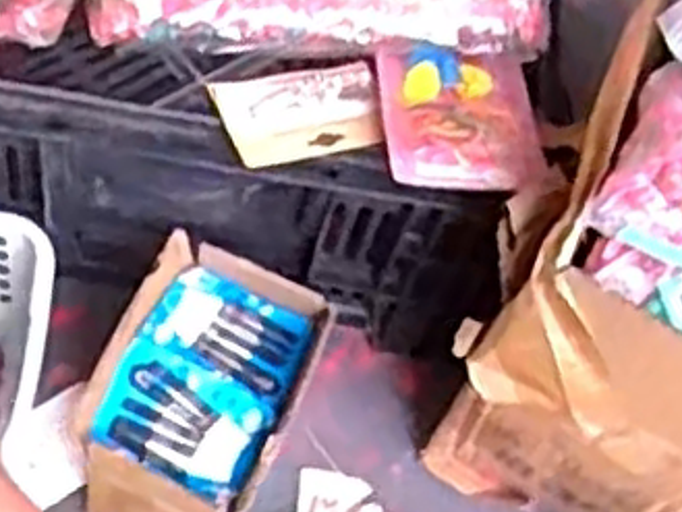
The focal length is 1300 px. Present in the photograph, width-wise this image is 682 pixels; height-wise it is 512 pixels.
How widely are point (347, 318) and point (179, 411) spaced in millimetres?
156

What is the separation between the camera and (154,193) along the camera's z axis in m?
0.714

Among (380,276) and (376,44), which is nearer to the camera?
(376,44)

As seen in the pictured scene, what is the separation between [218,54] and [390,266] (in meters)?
0.161

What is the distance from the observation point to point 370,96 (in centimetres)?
68.4

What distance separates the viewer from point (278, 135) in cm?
65.8

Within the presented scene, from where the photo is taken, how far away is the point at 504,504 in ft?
2.575

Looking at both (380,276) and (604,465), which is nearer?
(604,465)

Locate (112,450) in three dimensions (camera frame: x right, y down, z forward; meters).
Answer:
(-0.112, 0.096, 0.628)

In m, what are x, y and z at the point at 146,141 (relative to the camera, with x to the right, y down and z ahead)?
(-0.100, -0.059, 0.663)

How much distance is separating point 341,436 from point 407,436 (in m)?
0.043

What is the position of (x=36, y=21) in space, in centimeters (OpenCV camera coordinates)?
(-15.1, -11.6, 63.1)

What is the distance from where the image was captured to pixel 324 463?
0.768 metres

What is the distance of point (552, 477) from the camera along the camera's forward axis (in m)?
0.693

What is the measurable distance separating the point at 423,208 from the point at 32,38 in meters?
0.219

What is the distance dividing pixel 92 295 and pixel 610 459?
1.064 ft

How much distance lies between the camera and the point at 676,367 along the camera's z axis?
56.6 cm

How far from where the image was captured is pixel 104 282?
784 mm

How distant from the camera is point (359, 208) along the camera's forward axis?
705mm

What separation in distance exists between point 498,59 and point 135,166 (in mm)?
199

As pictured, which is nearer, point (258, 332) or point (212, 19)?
point (212, 19)
